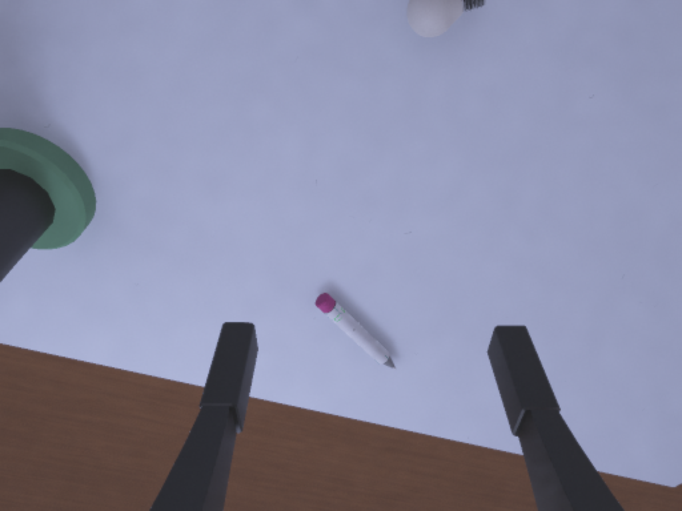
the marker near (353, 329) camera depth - 404 millimetres.
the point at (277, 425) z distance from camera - 1893 millimetres.
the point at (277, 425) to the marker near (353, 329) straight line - 1640 millimetres.
